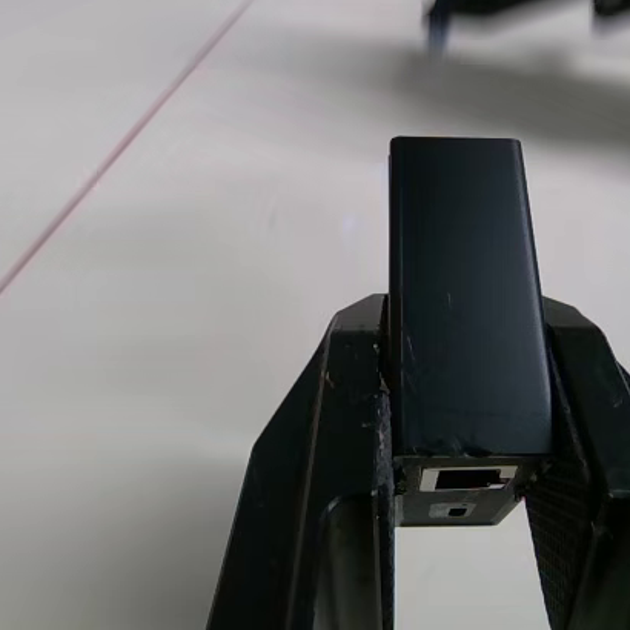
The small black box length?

The overall length of the small black box works out to 5.4 cm.

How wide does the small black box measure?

A gripper closing on the small black box needs an opening of about 1.8 cm.

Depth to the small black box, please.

Seen from the camera, the small black box lies at a depth of 7.6 cm.

